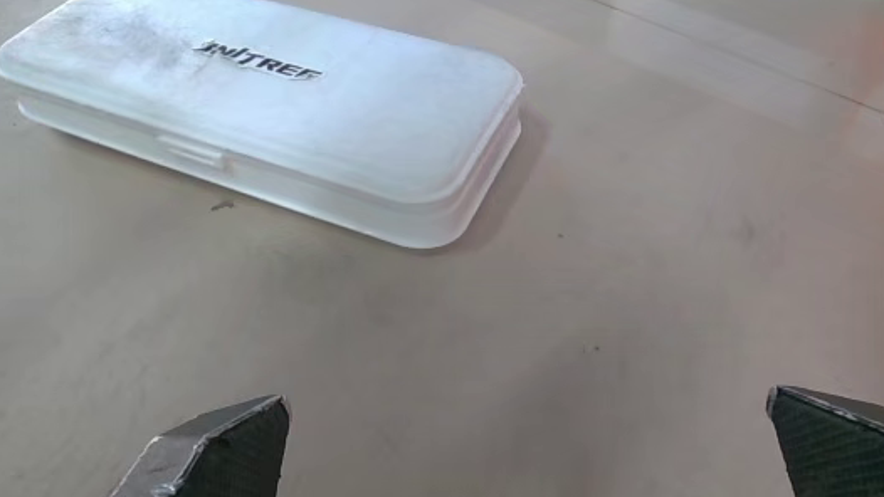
est. length of the white box seen at 380,131 ... 15.6 centimeters
distance from camera to the white box seen at 380,131 ... 19.0 centimeters
